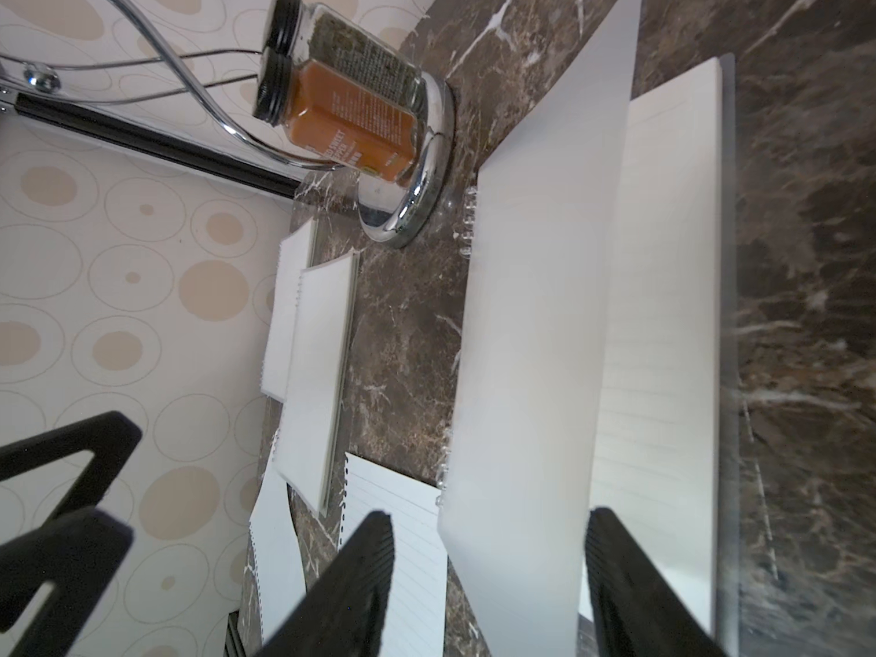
Based on the image, should the gripper go right or left to line up with the raised cover at (536, 352)?
Answer: right
Advancing 80 millimeters: do the gripper fingertips stop short of the raised cover at (536, 352)?
Answer: yes
